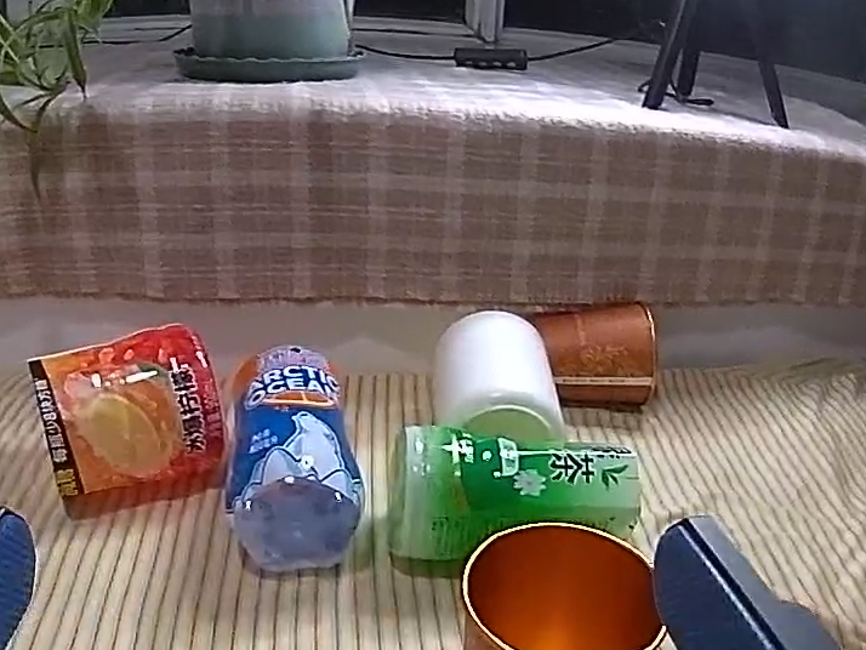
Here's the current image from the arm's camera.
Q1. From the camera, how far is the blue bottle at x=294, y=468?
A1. Roughly 32.2cm.

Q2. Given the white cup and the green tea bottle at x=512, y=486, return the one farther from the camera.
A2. The white cup.

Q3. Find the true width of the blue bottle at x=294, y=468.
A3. Roughly 5.9cm.

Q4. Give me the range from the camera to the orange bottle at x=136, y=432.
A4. Roughly 36.4cm.

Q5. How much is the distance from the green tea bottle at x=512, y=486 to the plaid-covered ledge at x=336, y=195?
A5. Roughly 21.6cm.

